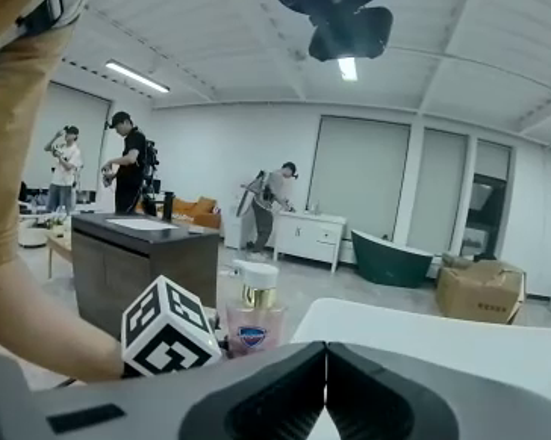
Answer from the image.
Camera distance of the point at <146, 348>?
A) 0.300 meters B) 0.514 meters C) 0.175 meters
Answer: C) 0.175 meters
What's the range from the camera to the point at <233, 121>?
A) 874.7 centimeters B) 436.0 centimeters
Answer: B) 436.0 centimeters
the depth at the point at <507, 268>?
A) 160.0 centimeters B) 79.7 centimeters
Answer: A) 160.0 centimeters
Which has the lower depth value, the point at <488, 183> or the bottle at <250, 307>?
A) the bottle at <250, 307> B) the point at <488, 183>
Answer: A) the bottle at <250, 307>
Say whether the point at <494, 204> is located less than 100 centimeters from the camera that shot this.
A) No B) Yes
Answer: A) No
